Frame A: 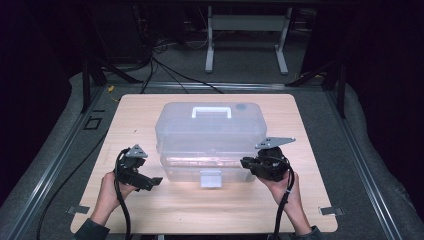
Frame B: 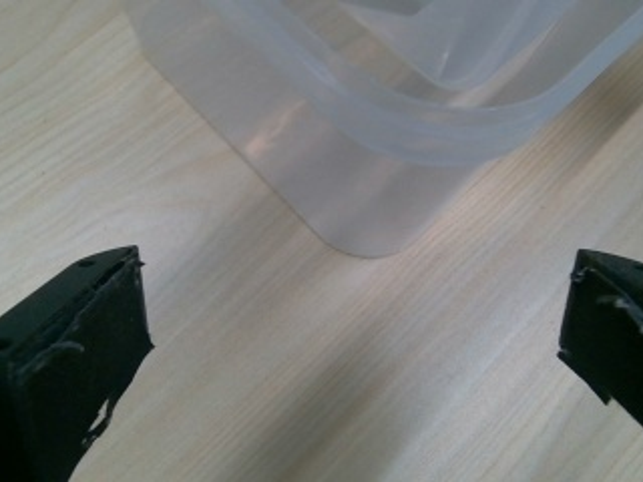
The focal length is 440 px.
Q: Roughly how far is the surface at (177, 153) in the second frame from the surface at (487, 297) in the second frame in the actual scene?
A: A string stretched from the surface at (177, 153) in the second frame to the surface at (487, 297) in the second frame would measure 147 millimeters.
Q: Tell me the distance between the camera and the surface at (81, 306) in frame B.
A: The surface at (81, 306) in frame B appears at a camera distance of 70 millimeters.
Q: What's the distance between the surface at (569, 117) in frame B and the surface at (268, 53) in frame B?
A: The distance from the surface at (569, 117) in frame B to the surface at (268, 53) in frame B is 177 millimeters.
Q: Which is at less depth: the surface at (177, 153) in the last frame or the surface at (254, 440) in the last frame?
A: Of the surface at (177, 153) in the last frame and the surface at (254, 440) in the last frame, the camera is closer to the surface at (254, 440) in the last frame.
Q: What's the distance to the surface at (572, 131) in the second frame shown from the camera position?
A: The surface at (572, 131) in the second frame shown lies at roughly 211 millimeters from the camera.
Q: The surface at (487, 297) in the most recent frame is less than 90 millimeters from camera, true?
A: Nope
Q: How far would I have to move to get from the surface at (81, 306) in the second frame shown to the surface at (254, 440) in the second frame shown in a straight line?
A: The segment joining the surface at (81, 306) in the second frame shown and the surface at (254, 440) in the second frame shown has a length of 109 millimeters.
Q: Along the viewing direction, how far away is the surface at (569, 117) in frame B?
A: The distance between the lens and the surface at (569, 117) in frame B is 214 millimeters.
